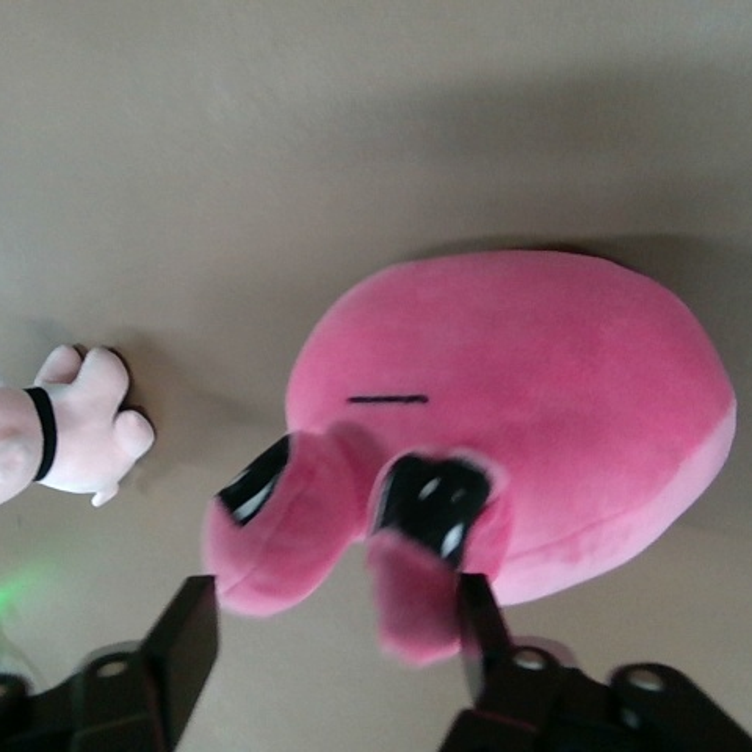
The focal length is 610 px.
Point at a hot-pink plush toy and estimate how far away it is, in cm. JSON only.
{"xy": [506, 415], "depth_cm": 19.6}
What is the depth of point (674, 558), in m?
0.335
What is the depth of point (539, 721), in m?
0.092
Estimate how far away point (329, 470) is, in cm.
18.3
